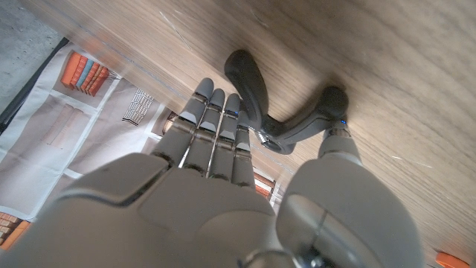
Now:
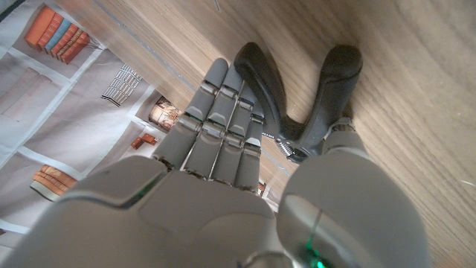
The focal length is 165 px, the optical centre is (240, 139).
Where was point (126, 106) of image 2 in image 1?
[142, 125]
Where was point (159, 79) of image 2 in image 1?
[166, 98]
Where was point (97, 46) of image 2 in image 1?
[115, 77]
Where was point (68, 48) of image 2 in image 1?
[93, 83]
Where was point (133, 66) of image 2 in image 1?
[145, 89]
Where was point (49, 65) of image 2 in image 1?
[80, 100]
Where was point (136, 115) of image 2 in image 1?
[152, 131]
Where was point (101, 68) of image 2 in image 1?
[120, 95]
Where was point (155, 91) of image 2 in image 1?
[165, 108]
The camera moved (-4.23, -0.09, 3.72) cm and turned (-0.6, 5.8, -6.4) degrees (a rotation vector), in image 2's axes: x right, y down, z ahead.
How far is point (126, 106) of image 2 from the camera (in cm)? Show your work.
Match in image 1: (142, 125)
Lens distortion: small
Without the rotation = (142, 125) rotated by (0.6, -5.8, 6.4) degrees = (120, 110)
Disparity in x = 120 - 126 = -6 px, too small to triangulate
Depth by eye ≈ 52.1 cm
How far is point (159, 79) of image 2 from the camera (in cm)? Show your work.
Match in image 1: (166, 98)
Lens distortion: small
Without the rotation = (166, 98) rotated by (0.6, -5.8, 6.4) degrees = (150, 85)
Disparity in x = 150 - 159 = -9 px, too small to triangulate
Depth by eye ≈ 41.0 cm
